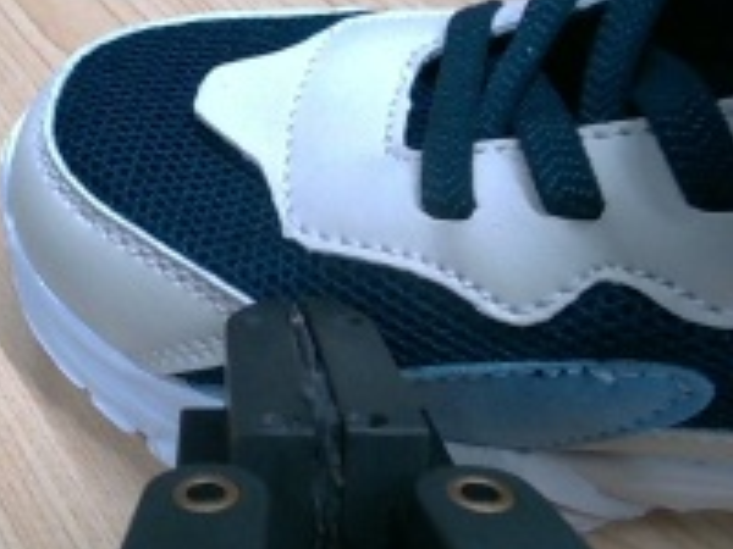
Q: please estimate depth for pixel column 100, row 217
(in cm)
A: 12.4
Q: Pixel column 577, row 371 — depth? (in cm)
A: 11.8
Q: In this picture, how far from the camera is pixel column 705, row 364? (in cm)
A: 11.4
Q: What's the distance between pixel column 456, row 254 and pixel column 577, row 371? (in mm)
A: 24
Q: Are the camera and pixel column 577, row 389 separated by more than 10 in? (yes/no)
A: No.
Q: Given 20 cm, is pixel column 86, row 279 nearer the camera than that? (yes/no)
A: Yes.
